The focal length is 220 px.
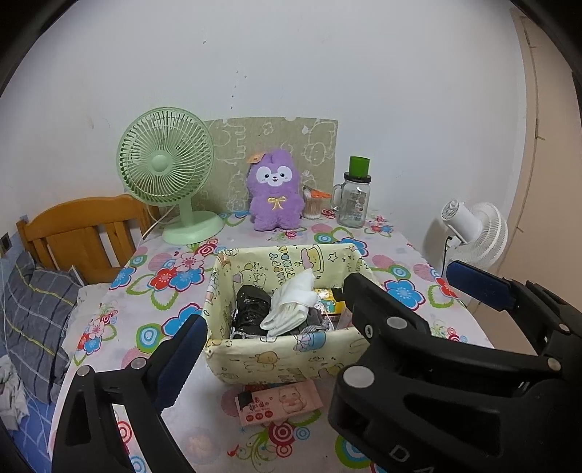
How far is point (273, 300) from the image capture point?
0.301 m

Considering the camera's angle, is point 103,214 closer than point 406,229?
Yes

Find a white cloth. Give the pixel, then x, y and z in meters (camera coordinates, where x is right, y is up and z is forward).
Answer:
[291,306], at (-0.002, -0.056, 0.238)

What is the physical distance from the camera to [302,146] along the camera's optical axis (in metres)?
0.588

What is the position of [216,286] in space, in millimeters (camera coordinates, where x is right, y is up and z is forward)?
(-88, -37, 245)

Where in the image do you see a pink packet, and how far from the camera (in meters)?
[278, 402], 0.205 meters

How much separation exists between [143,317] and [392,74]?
34.63 inches

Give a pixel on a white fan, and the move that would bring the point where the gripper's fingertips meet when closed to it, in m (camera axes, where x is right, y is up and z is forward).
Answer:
(477, 233), offset (0.646, 0.109, 0.459)

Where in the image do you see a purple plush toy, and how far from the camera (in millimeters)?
(275, 197), 532 millimeters

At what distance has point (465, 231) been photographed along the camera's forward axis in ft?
1.987

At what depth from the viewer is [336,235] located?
1.799 feet

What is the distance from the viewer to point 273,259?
308 millimetres

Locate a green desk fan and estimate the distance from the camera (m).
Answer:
(171, 175), 0.373 m

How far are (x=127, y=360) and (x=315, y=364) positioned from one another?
0.266m

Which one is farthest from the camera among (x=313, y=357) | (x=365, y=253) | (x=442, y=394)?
(x=365, y=253)

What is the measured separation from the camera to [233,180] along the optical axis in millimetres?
615

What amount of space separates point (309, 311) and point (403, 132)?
0.656m

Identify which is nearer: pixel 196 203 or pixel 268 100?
pixel 268 100

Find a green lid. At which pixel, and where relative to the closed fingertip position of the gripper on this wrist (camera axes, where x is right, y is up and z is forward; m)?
[359, 166], offset (0.162, 0.252, 0.376)

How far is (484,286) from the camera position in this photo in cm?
10.1

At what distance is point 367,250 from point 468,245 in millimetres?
479

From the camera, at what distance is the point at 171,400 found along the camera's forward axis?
6.4 centimetres

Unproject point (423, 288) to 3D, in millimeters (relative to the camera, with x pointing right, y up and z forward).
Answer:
(255, -66, 381)
